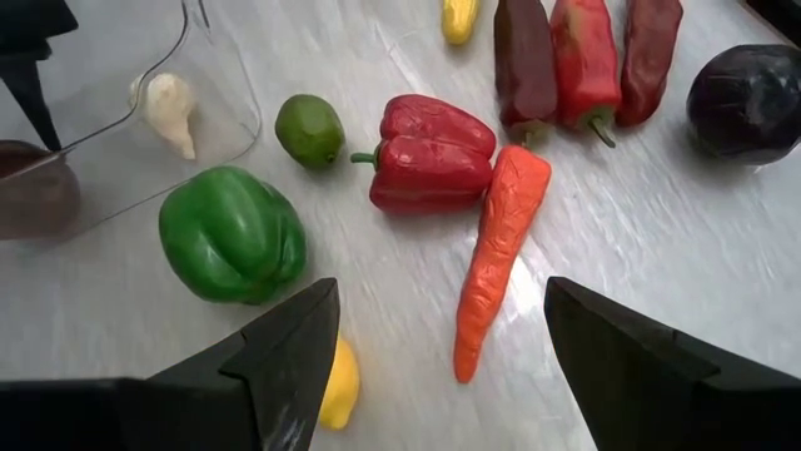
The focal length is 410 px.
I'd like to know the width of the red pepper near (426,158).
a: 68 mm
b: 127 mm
a

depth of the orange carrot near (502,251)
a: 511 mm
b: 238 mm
b

